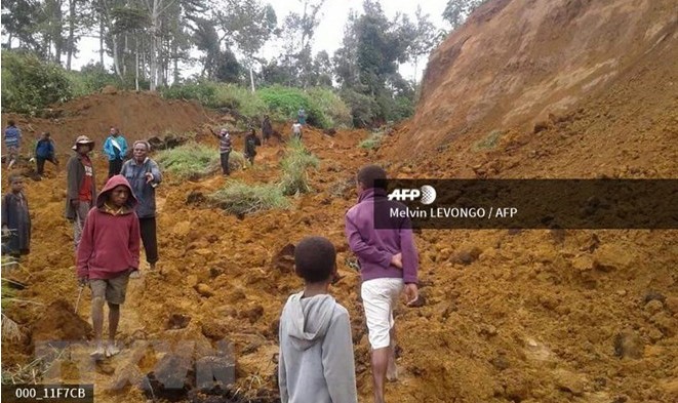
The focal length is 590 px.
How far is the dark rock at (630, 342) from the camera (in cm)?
433.2
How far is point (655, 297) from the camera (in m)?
4.93
